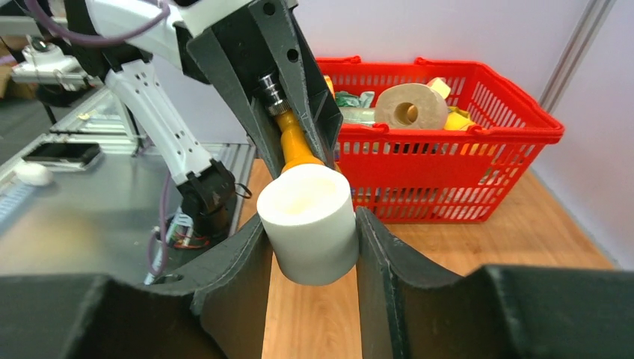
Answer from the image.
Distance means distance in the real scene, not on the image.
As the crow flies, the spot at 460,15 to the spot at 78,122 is 1.042 m.
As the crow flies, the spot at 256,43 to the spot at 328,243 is 0.164 m.
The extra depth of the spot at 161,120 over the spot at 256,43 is 0.271 m.
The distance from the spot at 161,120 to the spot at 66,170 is 0.443 m.
